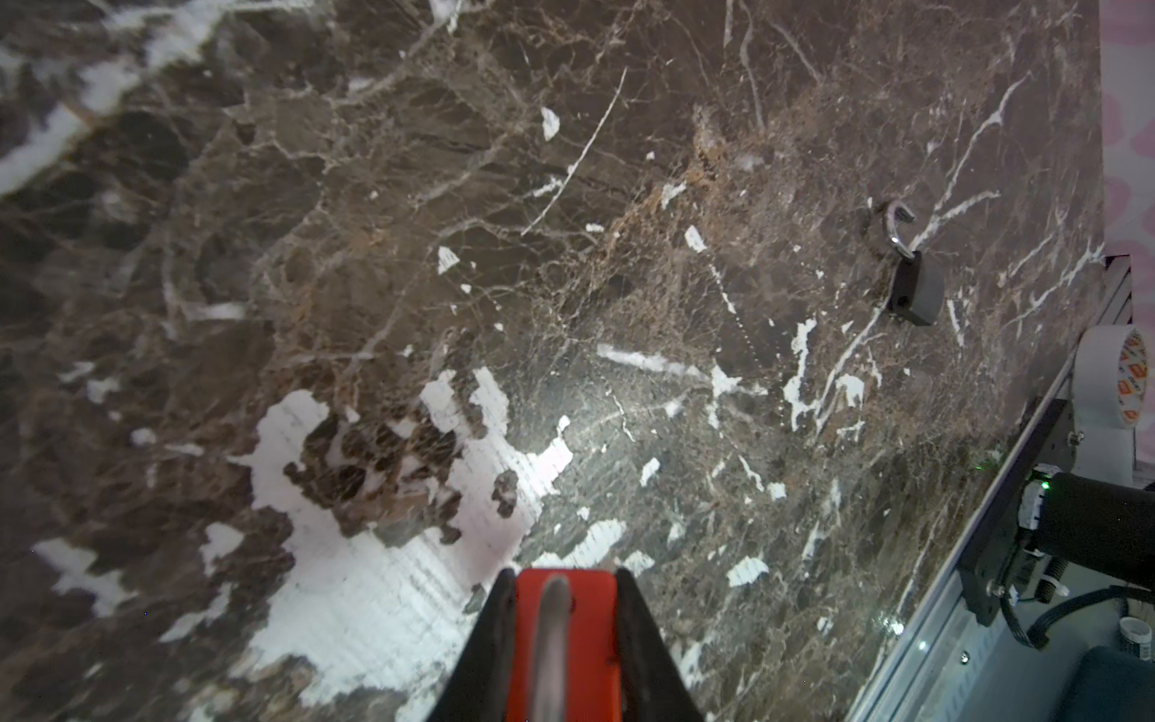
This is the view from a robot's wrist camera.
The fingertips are 42mm off the table.
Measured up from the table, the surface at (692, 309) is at 0mm.
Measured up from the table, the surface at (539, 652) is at 60mm.
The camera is 121mm above the table.
